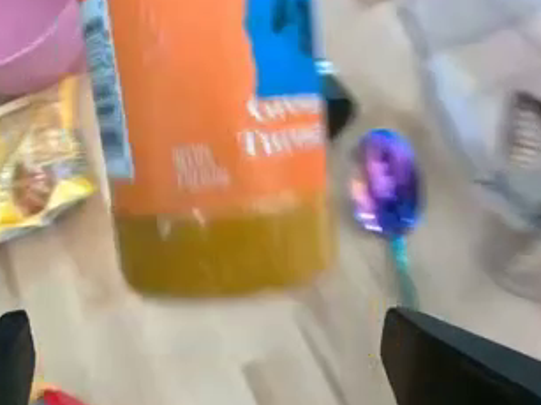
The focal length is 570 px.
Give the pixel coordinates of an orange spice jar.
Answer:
(215, 108)

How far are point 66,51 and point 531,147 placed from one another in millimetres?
347

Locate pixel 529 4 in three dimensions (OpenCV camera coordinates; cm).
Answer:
(17.3, -13.4, 43.9)

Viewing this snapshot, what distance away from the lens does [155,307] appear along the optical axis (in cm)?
37.9

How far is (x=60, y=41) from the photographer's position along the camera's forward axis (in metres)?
0.446

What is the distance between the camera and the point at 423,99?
16.44 inches

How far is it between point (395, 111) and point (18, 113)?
0.948ft

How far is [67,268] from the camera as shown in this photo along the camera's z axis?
40.5cm

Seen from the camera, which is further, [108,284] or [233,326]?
[108,284]

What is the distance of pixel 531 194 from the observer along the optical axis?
0.289m

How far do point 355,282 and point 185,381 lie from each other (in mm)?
121

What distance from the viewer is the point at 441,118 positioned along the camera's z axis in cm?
40.9

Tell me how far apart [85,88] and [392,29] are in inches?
9.91

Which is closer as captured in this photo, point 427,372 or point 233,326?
point 427,372

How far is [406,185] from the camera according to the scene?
36.5 cm

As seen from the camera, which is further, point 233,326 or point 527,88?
point 527,88

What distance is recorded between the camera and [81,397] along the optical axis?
1.169 ft

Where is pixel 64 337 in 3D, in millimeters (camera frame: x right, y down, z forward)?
(-143, 94, 379)
